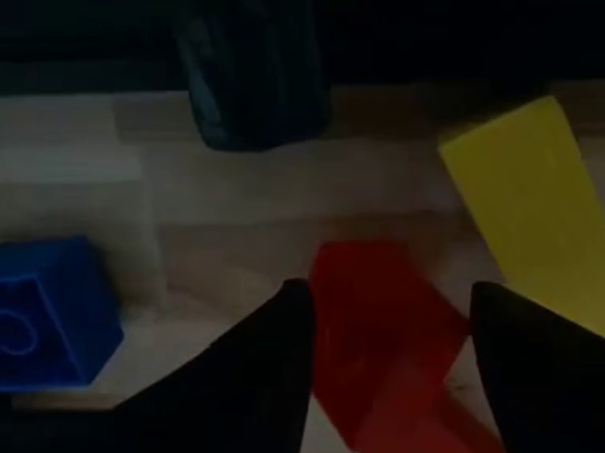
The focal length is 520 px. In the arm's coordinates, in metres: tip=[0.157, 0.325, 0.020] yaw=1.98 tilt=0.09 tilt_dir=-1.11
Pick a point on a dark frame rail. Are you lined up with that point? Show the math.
Dark frame rail: pixel (509, 4)
Going straight down, the gripper lands at: (398, 284)
Gap right in the image ≈ 0.017 m
Gap up in the image ≈ 0.059 m
Image right, in the arm's axes = (cos(yaw), sin(yaw)) = (cos(1.98), sin(1.98)) = (-0.398, 0.917)
Image up, in the arm's axes = (-sin(yaw), cos(yaw)) = (-0.917, -0.398)
Move = gap right · image right + gap up · image up = 0.017 · (-0.398, 0.917) + 0.059 · (-0.917, -0.398) = (-0.061, -0.008) m
Goal = tip + move = (0.157, 0.325) + (-0.061, -0.008) = (0.096, 0.317) m
Distance to move = √((-0.061)² + (-0.008)²) = 0.062 m
Lined up (within 0.02 m)? 0.062 ≥ 0.02, so no
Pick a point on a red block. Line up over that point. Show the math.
Red block: pixel (371, 345)
Going straight down, the gripper lands at: (398, 284)
Gap right in the image ≈ -0.005 m
Gap up in the image ≈ -0.015 m
Image right, in the arm's axes = (cos(yaw), sin(yaw)) = (cos(1.98), sin(1.98)) = (-0.398, 0.917)
Image up, in the arm's axes = (-sin(yaw), cos(yaw)) = (-0.917, -0.398)
Move = gap right · image right + gap up · image up = -0.005 · (-0.398, 0.917) + (-0.015) · (-0.917, -0.398) = (0.016, 0.001) m
Goal = tip + move = (0.157, 0.325) + (0.016, 0.001) = (0.173, 0.326) m
Distance to move = √(0.016² + 0.001²) = 0.016 m
Lined up before moving (within 0.02 m)? 0.016 < 0.02, so yes
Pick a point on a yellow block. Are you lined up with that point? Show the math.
Yellow block: pixel (550, 229)
Going straight down, the gripper lands at: (398, 284)
Gap right in the image ≈ 0.030 m
Gap up in the image ≈ 0.016 m
Image right, in the arm's axes = (cos(yaw), sin(yaw)) = (cos(1.98), sin(1.98)) = (-0.398, 0.917)
Image up, in the arm's axes = (-sin(yaw), cos(yaw)) = (-0.917, -0.398)
Move = gap right · image right + gap up · image up = 0.030 · (-0.398, 0.917) + 0.016 · (-0.917, -0.398) = (-0.027, 0.021) m
Goal = tip + move = (0.157, 0.325) + (-0.027, 0.021) = (0.130, 0.346) m
Distance to move = √((-0.027)² + 0.021²) = 0.034 m
Lined up (within 0.02 m)? 0.034 ≥ 0.02, so no
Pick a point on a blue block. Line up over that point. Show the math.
Blue block: pixel (15, 318)
Going straight down, the gripper lands at: (398, 284)
Gap right in the image ≈ -0.090 m
Gap up in the image ≈ -0.008 m
Image right, in the arm's axes = (cos(yaw), sin(yaw)) = (cos(1.98), sin(1.98)) = (-0.398, 0.917)
Image up, in the arm's axes = (-sin(yaw), cos(yaw)) = (-0.917, -0.398)
Move = gap right · image right + gap up · image up = -0.090 · (-0.398, 0.917) + (-0.008) · (-0.917, -0.398) = (0.043, -0.079) m
Goal = tip + move = (0.157, 0.325) + (0.043, -0.079) = (0.200, 0.246) m
Distance to move = √(0.043² + (-0.079)²) = 0.090 m
Lined up before moving (within 0.02 m)? 0.090 ≥ 0.02, so no
